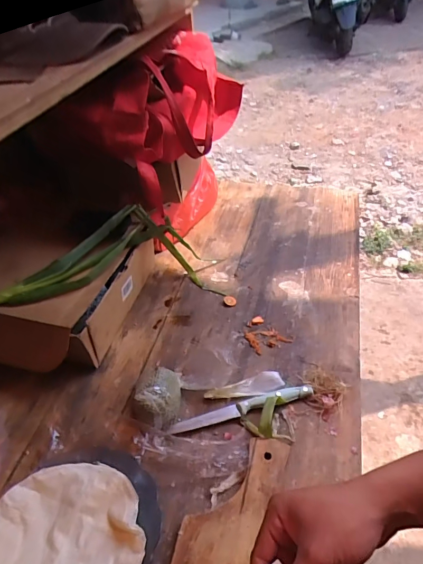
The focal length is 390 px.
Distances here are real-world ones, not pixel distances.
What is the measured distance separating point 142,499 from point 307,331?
0.353 metres

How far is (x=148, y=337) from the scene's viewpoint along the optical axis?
66.7 cm

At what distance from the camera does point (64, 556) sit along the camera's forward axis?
437mm

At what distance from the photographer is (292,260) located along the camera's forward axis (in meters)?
0.790

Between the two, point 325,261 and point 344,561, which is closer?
point 344,561

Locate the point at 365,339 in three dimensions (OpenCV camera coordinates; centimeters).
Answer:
(62.7, 23.5, 159.7)

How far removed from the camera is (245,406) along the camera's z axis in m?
0.558

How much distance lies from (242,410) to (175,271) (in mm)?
323

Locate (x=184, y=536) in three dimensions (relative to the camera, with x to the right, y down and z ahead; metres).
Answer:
(-0.031, 0.289, 0.449)

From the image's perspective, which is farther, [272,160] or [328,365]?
[272,160]

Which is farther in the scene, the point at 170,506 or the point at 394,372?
the point at 394,372

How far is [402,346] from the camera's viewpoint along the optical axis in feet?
5.088

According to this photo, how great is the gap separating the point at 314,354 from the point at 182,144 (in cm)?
40.3

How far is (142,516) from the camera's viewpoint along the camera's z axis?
1.548 feet

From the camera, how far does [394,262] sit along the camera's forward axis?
191.0 cm

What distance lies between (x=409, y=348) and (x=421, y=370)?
3.94 inches

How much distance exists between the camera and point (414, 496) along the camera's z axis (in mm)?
332

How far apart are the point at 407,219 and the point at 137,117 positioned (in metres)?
1.983

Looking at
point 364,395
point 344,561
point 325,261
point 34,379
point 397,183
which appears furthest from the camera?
point 397,183

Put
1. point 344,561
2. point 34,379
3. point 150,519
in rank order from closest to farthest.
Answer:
point 344,561 < point 150,519 < point 34,379

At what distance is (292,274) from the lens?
763 mm

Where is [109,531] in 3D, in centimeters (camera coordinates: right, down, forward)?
(-11.7, 28.7, 45.6)

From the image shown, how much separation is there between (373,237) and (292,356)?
5.407ft
